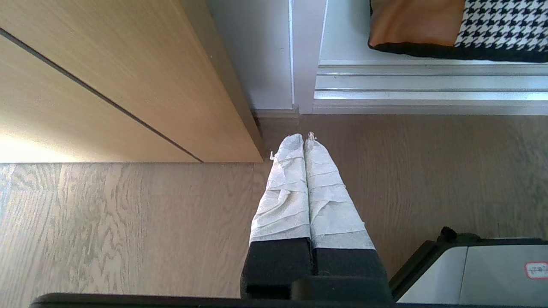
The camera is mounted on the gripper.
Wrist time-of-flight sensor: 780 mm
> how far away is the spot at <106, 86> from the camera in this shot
about 31.4 centimetres
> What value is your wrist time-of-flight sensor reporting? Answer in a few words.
780 mm
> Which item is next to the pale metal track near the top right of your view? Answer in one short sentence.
An item with a brown part and a black-and-white houndstooth pattern is next to the track.
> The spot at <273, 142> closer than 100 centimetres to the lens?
yes
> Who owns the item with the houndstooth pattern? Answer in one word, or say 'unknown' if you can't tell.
Unknown
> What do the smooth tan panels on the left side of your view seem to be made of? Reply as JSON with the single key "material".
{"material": "wood"}
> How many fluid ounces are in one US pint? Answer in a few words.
16 US fluid ounces
